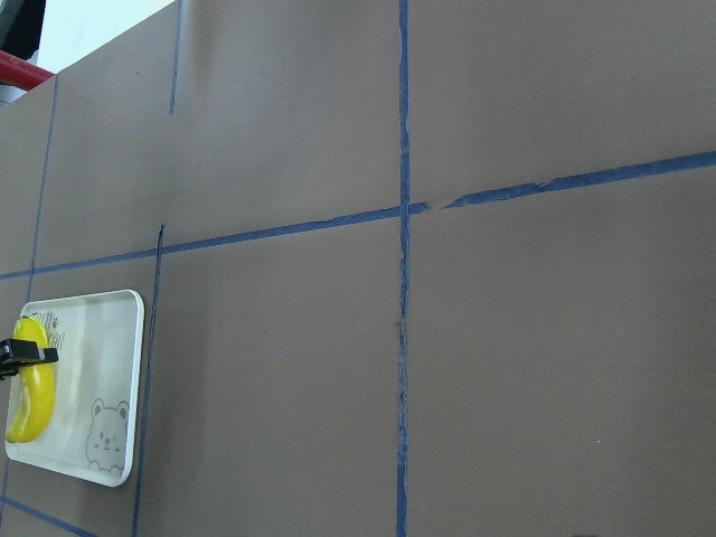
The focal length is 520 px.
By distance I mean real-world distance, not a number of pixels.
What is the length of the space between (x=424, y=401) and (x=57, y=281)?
2.399ft

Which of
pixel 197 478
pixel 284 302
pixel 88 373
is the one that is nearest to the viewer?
pixel 284 302

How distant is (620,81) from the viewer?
40.0 cm

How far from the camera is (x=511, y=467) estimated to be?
1.324 ft

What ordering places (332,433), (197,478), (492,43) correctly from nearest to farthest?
1. (492,43)
2. (332,433)
3. (197,478)

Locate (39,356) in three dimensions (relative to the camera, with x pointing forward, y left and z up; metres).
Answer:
(0.723, 0.448, -0.126)

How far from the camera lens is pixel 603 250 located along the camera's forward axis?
389mm

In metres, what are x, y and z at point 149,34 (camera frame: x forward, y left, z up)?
(0.837, 0.340, 0.377)

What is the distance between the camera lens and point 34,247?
97.0cm

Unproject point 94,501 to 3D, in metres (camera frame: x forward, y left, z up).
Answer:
(0.727, 0.374, -0.332)

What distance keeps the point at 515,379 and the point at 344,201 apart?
24.9cm

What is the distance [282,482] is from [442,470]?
0.186m

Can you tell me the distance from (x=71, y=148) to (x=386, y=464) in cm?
82.8

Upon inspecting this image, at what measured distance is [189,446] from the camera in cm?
62.9

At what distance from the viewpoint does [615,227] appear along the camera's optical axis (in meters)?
0.386

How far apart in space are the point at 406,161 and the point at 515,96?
4.51 inches

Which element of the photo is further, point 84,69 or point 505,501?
point 84,69

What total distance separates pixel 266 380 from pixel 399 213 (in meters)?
0.237

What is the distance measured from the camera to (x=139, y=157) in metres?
0.799

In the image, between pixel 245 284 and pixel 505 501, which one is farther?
pixel 245 284

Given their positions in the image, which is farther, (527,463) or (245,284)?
(245,284)

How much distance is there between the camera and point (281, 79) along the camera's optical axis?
0.632 meters

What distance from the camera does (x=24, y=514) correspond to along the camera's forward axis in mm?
840
